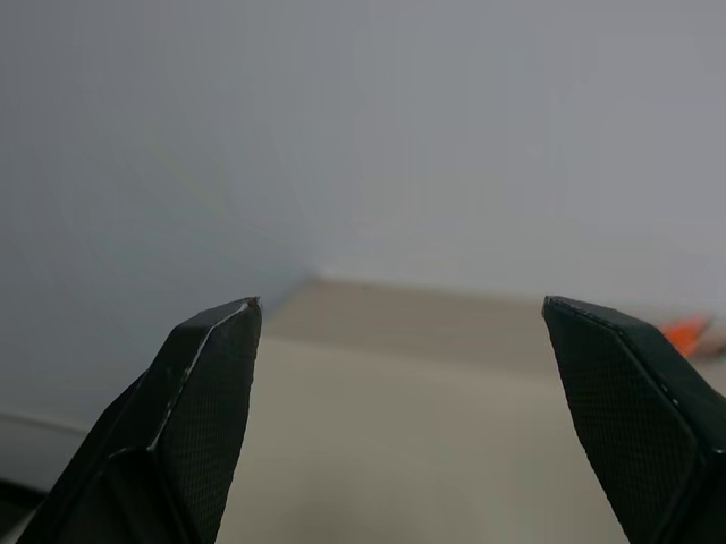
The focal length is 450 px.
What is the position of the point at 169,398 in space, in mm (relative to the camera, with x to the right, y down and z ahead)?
(-26, 17, 61)

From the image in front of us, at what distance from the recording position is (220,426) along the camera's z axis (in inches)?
2.98

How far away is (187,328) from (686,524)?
0.079 metres

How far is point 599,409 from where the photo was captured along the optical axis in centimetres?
7.9

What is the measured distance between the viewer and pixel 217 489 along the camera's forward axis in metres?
0.074

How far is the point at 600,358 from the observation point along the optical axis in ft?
0.257

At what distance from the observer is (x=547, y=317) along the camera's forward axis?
10.2cm

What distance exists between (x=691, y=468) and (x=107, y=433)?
0.076 meters

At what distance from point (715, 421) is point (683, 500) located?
0.012 m

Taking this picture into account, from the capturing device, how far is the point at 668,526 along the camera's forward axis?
0.062m

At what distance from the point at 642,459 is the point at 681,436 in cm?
1.0

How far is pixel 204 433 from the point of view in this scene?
6.9 cm

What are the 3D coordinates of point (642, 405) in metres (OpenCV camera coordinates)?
(0.042, 0.020, 0.067)

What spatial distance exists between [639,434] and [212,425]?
0.067 m

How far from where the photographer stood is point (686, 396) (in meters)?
0.061

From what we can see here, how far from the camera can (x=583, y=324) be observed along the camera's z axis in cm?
8.4

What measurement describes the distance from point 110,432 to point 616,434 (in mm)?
77

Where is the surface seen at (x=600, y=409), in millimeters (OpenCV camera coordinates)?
(42, 24, 79)
